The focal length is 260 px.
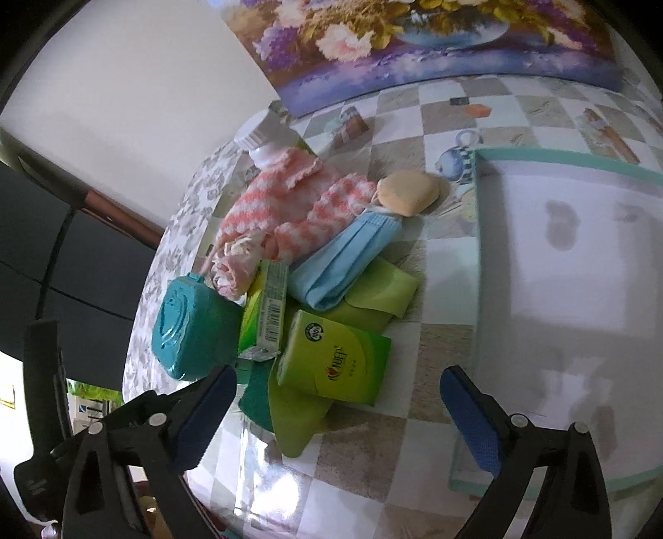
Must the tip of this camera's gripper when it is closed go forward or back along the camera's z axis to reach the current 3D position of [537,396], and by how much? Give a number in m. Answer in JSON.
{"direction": "back", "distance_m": 0.021}

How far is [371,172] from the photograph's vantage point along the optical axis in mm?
239

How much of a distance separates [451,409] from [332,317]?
9.8cm

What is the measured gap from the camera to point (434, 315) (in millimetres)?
165

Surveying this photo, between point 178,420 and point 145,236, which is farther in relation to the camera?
point 145,236

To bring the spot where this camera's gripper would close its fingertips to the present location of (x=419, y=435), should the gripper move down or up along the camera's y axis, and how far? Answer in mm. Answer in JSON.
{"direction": "down", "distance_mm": 57}

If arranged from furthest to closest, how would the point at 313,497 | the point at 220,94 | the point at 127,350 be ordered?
1. the point at 127,350
2. the point at 220,94
3. the point at 313,497

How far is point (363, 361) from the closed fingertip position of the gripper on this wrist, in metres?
0.027

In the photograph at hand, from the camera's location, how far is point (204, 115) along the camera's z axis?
1.542ft

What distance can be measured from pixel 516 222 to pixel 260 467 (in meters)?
0.296

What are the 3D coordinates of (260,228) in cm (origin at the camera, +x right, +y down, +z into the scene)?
(-6.6, -5.6, 21.0)

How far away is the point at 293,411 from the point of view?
14.7cm

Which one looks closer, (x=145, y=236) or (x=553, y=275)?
(x=553, y=275)

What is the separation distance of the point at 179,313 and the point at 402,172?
8.55 inches

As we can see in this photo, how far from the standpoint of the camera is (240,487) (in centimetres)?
18.5

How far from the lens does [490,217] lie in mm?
160

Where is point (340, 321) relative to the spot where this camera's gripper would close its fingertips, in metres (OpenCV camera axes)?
(0.002, -0.017, 0.039)

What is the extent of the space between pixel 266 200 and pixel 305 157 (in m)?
0.059

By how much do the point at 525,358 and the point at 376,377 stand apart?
0.319ft

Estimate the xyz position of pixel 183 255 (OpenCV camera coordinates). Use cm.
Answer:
(-28.0, -6.8, 40.6)

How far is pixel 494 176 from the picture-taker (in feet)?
0.543

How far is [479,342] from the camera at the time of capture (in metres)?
0.140

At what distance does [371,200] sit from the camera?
0.217m

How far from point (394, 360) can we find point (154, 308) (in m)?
0.469

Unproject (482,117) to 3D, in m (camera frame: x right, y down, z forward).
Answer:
(0.157, -0.187, 0.190)

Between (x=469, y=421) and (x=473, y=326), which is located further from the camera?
(x=473, y=326)

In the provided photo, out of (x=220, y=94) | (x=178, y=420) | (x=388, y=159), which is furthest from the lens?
(x=220, y=94)
